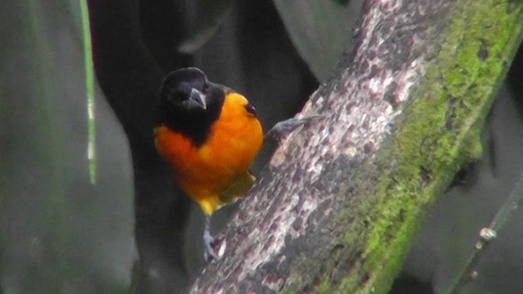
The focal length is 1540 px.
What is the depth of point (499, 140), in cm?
75.9
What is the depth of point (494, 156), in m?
0.755
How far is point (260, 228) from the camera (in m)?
0.631
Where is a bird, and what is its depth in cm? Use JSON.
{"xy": [206, 141], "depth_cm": 85.8}
